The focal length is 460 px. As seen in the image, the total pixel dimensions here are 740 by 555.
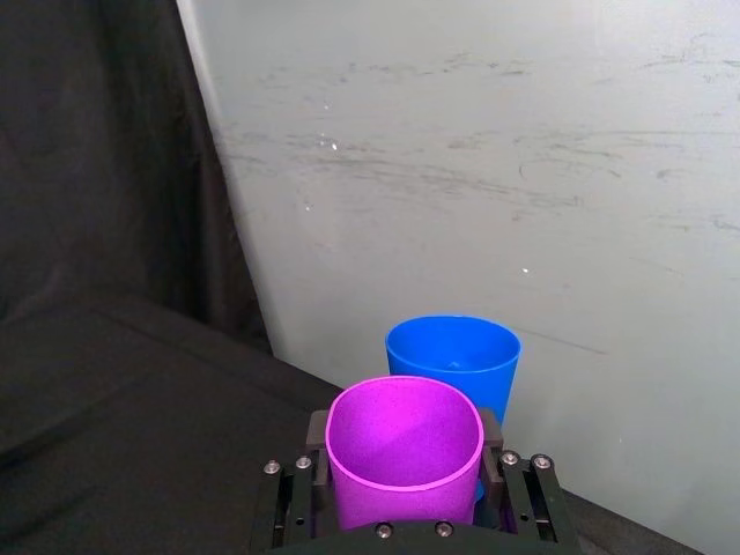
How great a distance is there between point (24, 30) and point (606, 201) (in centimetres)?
79.1

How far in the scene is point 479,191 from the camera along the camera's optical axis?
58.3 centimetres

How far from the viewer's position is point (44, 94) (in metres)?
0.658

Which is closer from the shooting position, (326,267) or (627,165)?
(627,165)

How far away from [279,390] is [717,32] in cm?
51.3

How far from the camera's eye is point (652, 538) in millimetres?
303

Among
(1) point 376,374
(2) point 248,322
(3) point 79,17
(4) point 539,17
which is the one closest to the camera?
(4) point 539,17

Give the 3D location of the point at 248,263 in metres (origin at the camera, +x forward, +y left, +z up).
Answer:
(1.012, 0.269, 0.034)

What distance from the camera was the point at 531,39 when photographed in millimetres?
474

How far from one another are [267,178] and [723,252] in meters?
0.697

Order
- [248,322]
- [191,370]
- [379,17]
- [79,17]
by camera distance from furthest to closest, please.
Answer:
[248,322], [79,17], [379,17], [191,370]

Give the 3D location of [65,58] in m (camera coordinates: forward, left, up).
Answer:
(0.665, 0.448, 0.325)

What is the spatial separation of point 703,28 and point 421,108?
29.8 centimetres

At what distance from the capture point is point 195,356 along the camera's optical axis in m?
0.545

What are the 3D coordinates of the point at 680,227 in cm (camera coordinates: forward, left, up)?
(45.3, -31.2, 5.1)

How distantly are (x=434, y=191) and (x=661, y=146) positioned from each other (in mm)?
272

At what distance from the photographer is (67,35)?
662 millimetres

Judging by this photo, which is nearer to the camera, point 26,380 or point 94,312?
point 26,380

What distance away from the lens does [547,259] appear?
559mm

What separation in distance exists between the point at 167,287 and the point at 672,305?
802mm

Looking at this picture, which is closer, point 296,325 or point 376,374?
point 376,374

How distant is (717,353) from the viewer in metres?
0.477

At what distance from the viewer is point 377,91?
0.623 m
